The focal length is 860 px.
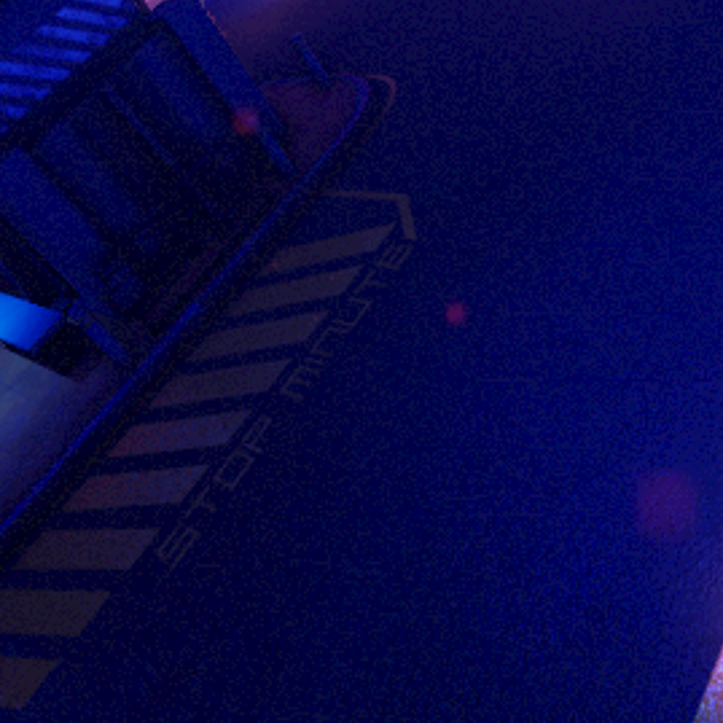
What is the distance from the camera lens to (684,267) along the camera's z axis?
7.69m

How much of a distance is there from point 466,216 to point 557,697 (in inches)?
216

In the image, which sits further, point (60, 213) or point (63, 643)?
point (60, 213)

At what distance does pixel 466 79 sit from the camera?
1206cm

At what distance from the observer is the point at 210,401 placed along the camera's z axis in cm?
1012

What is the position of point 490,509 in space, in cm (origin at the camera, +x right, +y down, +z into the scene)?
(104, 112, 718)

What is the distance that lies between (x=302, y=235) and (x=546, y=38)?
4.46m

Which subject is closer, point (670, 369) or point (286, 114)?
point (670, 369)

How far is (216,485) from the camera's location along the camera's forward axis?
29.9 feet

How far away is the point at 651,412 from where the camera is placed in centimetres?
694

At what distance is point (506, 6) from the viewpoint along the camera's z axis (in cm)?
1295

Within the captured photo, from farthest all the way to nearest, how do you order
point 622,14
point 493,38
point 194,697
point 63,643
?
point 493,38 > point 622,14 > point 63,643 > point 194,697

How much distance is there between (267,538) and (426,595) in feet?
6.13

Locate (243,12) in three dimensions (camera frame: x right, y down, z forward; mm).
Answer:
(-2913, -8671, 20085)

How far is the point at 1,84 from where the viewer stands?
35.9 feet

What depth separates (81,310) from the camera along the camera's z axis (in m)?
10.6

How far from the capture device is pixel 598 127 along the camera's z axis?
9.68 m

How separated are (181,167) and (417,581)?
23.9 ft

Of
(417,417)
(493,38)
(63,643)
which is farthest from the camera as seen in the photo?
(493,38)

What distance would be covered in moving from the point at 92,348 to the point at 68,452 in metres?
1.95

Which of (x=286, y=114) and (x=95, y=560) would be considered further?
(x=286, y=114)

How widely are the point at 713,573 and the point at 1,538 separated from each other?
7717 mm

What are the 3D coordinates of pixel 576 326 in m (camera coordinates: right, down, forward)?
(1.97, -0.38, 7.92)
